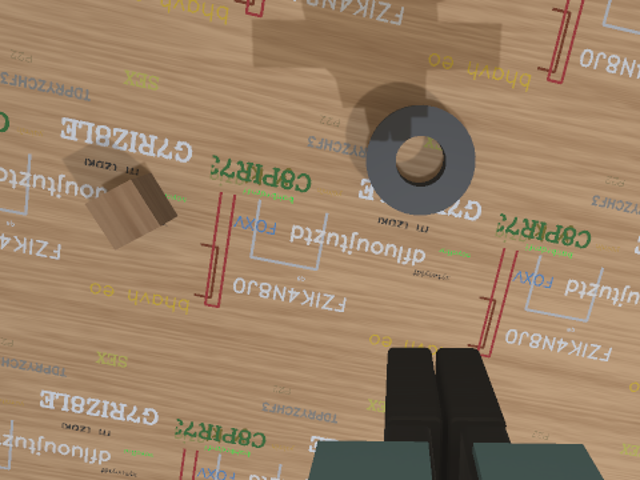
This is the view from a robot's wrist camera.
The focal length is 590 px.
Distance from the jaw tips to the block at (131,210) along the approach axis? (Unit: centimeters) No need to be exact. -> 22 centimeters
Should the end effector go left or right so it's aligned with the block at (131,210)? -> left
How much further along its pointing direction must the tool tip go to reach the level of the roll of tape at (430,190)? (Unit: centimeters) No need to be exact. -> 24 centimeters
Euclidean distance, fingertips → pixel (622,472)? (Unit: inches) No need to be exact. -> 15 inches
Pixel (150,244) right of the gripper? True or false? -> false
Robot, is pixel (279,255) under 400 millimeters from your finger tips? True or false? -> true
